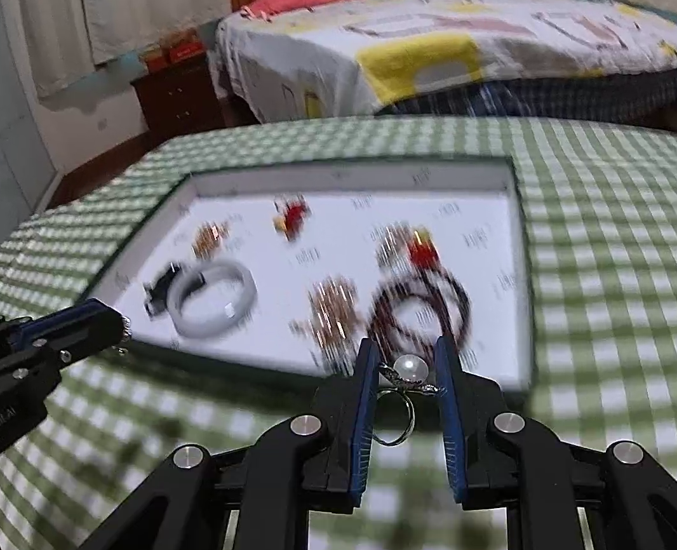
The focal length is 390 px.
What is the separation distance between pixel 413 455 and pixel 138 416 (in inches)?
7.01

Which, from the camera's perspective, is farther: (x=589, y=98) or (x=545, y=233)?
(x=589, y=98)

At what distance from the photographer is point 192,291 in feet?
0.975

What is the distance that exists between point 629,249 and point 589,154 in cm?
18.7

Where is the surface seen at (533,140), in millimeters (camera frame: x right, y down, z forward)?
(229, -161, 404)

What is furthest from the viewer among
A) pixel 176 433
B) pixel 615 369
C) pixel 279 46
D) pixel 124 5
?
pixel 124 5

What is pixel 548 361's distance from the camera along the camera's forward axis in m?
0.193

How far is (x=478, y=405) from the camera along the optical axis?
0.279ft

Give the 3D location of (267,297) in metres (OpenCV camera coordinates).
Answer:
(-0.051, 0.016, 0.279)

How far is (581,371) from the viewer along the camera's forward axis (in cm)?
18.1

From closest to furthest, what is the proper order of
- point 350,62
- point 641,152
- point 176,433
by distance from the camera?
point 176,433
point 641,152
point 350,62

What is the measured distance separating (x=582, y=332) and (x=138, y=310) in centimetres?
33.1

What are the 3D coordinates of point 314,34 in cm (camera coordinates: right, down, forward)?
(-7.0, -49.9, 70.9)

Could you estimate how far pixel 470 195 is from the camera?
31.5 centimetres

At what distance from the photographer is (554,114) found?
0.687 metres

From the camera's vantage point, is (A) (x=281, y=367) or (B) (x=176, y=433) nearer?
(A) (x=281, y=367)

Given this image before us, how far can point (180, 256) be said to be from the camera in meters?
0.343

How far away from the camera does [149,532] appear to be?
55mm

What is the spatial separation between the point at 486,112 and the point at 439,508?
624mm

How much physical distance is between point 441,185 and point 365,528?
270mm

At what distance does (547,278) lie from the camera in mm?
235

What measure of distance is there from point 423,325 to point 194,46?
7.430ft

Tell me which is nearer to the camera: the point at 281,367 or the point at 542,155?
the point at 281,367
